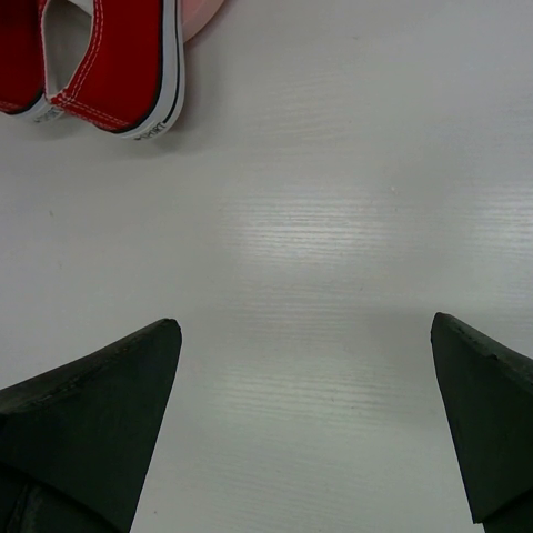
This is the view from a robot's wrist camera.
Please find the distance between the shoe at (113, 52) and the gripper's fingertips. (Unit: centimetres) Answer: approx. 20.1 cm
